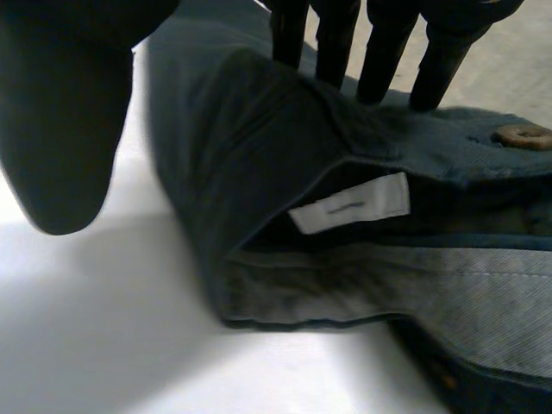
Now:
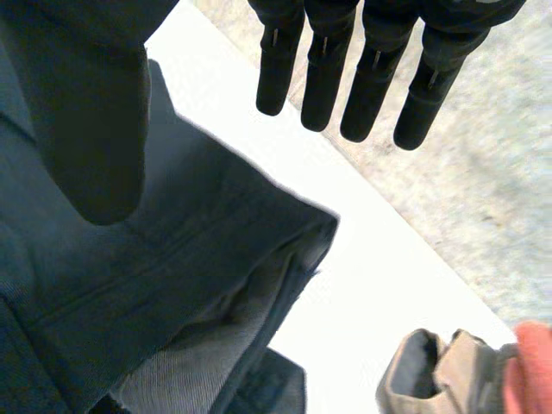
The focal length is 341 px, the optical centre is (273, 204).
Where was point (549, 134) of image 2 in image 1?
out of view
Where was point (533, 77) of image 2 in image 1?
out of view
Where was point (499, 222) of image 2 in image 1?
out of view
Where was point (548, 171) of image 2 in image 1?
out of view
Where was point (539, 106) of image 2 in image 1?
out of view
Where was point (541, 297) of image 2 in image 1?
out of view
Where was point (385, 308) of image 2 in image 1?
out of view
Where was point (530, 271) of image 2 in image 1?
out of view
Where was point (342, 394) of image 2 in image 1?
out of view
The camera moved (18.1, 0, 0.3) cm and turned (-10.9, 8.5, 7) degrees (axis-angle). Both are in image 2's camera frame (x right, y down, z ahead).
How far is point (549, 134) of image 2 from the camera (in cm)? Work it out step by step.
In image 1: out of view, so can't triangulate
Depth by eye ≈ 49.3 cm
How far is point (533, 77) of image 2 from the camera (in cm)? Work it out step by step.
In image 1: out of view, so can't triangulate
Depth by eye ≈ 48.6 cm
